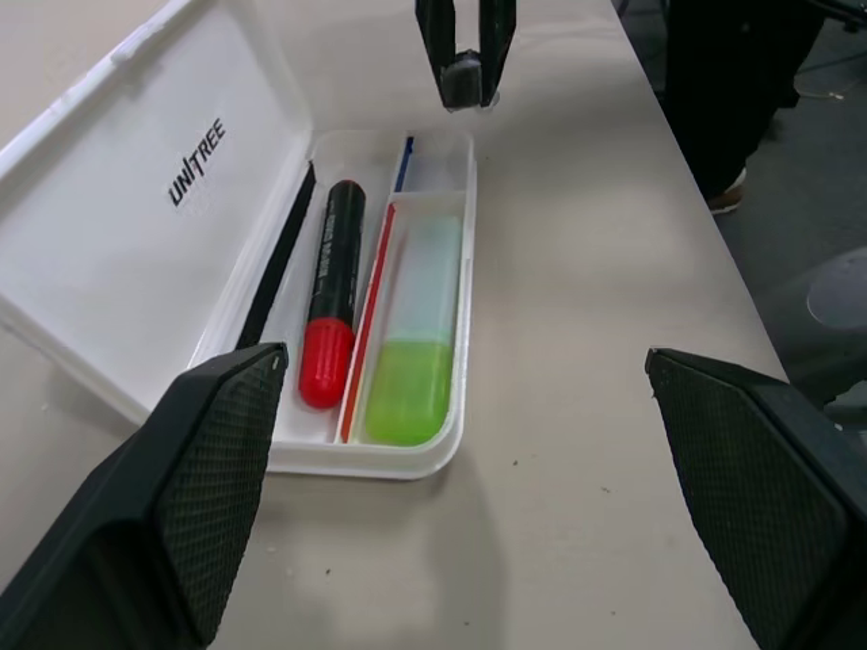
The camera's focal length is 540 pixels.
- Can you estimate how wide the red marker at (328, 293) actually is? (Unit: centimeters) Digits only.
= 1.7
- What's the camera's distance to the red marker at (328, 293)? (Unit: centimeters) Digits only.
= 21.2
